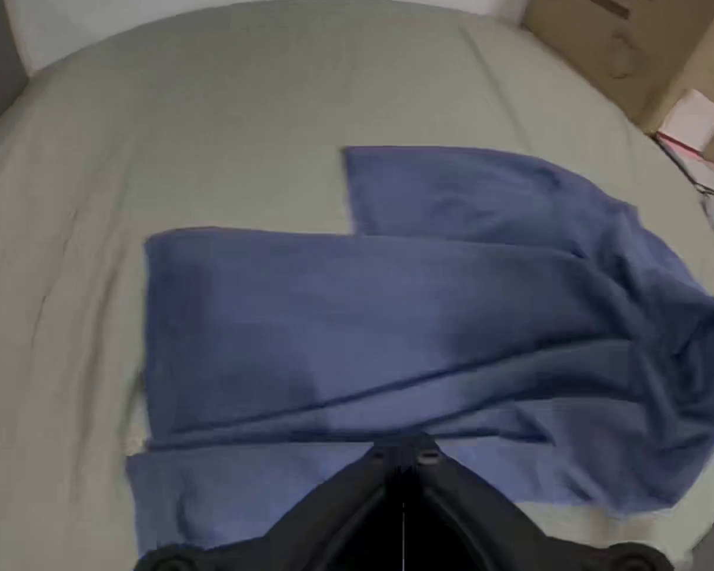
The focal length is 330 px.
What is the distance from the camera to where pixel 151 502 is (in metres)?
0.151

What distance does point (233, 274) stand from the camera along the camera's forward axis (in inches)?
9.04

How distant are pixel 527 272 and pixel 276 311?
0.192 meters

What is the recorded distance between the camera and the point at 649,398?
0.618ft

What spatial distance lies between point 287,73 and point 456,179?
282 mm

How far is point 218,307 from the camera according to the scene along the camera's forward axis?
0.704 feet

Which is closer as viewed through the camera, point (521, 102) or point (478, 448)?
point (478, 448)

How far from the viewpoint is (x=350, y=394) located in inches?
7.61

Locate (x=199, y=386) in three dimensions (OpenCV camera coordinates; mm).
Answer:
(-99, 61, 188)

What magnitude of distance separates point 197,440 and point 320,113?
331mm

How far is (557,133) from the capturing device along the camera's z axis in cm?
38.2

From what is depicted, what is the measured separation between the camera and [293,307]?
0.718 feet

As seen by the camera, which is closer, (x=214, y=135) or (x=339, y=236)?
(x=339, y=236)

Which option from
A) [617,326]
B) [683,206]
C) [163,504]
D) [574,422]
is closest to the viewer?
[163,504]

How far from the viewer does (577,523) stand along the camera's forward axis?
0.156 metres

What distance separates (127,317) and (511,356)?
280mm

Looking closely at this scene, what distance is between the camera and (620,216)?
0.295 m

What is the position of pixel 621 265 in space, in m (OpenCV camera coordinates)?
(0.252, -0.022, 0.253)

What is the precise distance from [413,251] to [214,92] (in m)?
0.338

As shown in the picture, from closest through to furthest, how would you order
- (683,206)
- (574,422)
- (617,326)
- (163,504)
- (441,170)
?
(163,504), (574,422), (617,326), (441,170), (683,206)

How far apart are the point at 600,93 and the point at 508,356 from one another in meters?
0.733

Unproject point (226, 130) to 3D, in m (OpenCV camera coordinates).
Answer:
(-0.142, -0.163, 0.318)

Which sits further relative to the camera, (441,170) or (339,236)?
(441,170)
